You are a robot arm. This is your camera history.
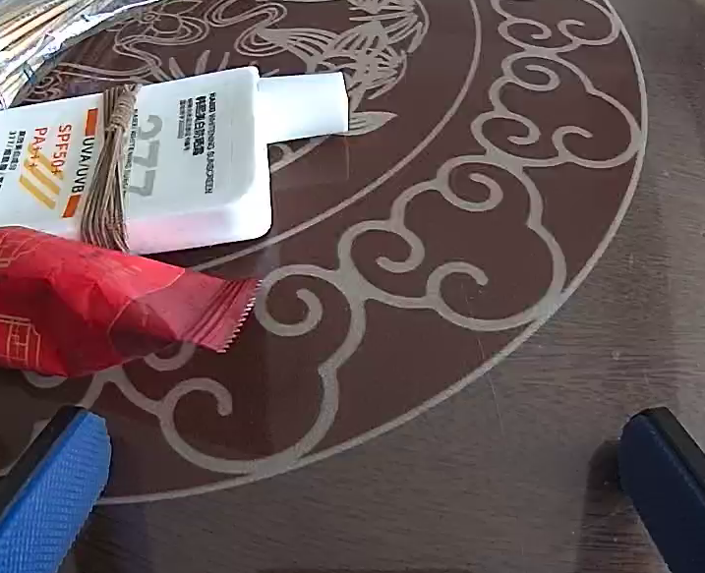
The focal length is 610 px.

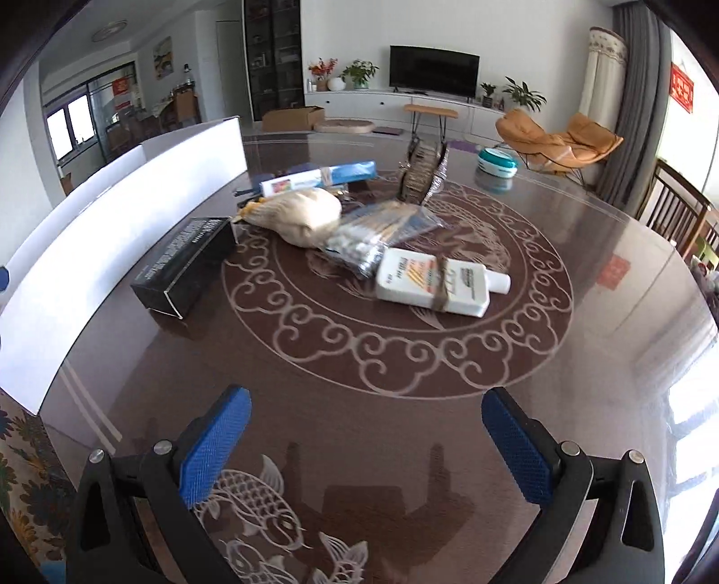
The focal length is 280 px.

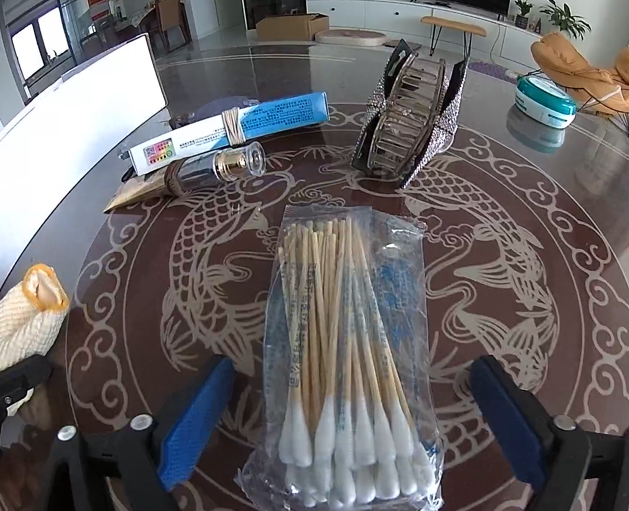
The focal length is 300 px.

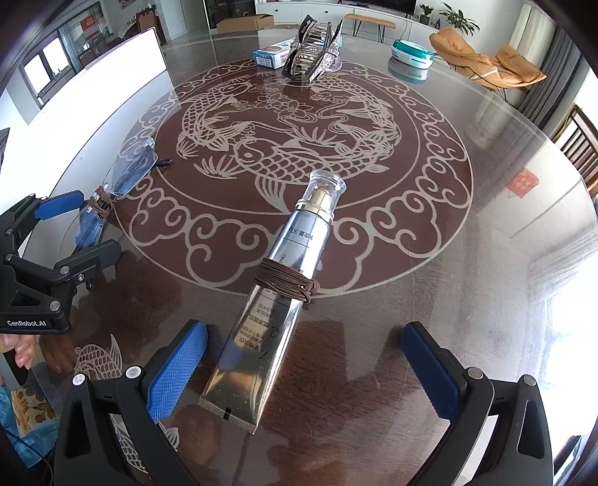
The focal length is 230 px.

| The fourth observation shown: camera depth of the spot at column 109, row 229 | 0.140 m |
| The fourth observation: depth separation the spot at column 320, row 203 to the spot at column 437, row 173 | 0.045 m |
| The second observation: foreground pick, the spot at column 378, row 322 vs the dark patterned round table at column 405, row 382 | the dark patterned round table at column 405, row 382 |
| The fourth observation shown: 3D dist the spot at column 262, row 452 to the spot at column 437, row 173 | 0.231 m |
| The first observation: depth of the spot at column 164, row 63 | 0.181 m |
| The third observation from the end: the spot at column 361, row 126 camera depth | 2.235 m |
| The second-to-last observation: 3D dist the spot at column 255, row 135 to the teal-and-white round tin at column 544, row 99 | 0.280 m |
